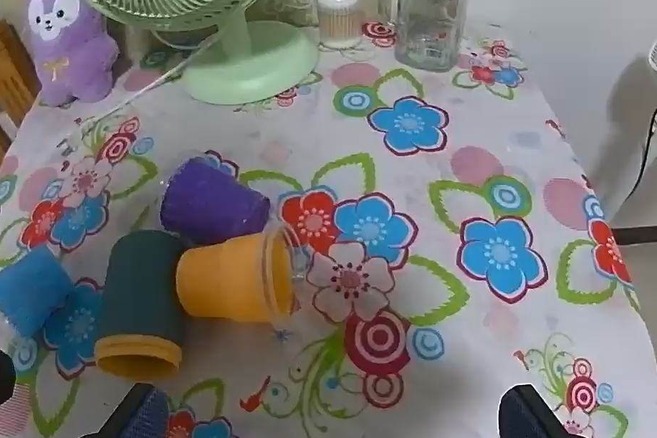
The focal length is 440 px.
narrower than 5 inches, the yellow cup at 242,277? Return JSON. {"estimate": true}
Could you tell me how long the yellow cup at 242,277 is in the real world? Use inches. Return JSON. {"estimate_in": 3.6}
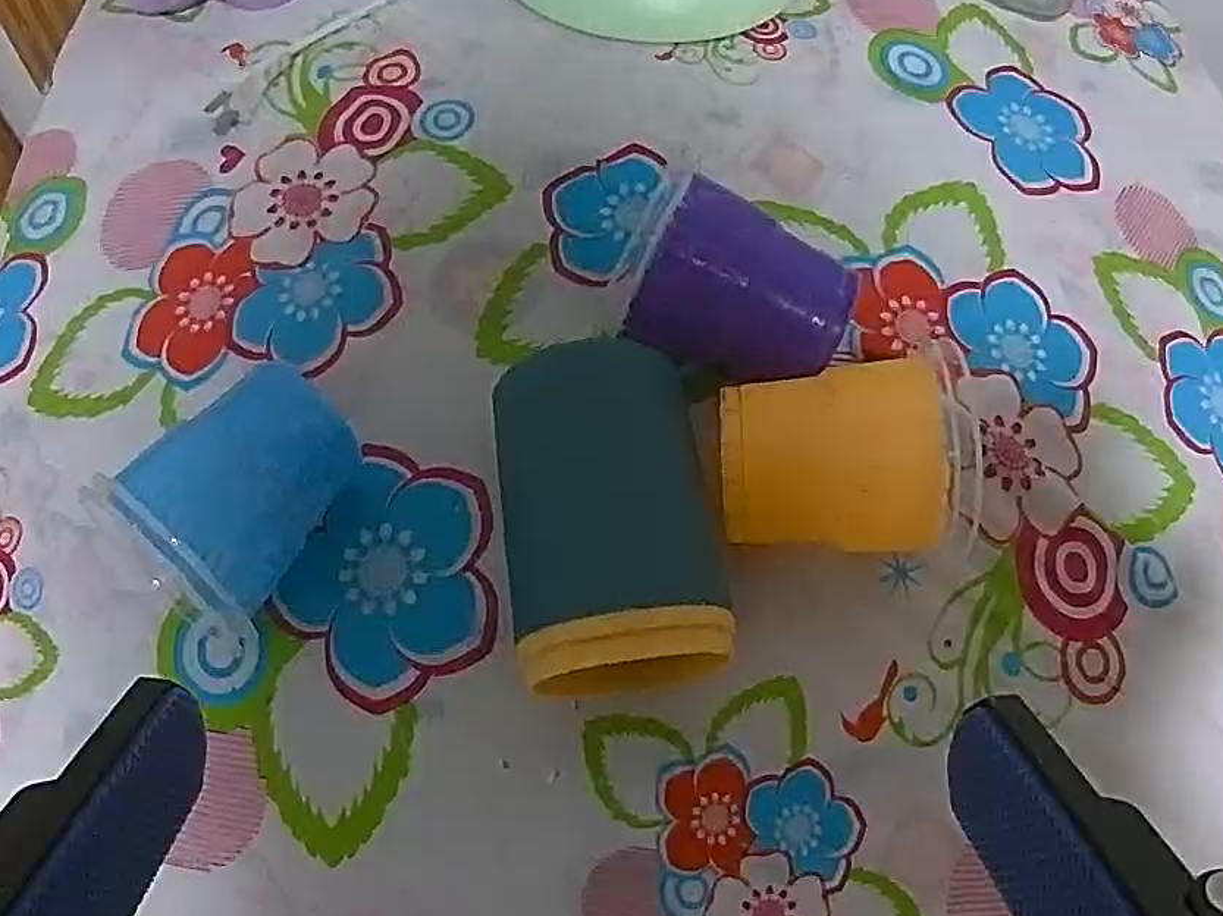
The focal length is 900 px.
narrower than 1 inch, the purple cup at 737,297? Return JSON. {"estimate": false}
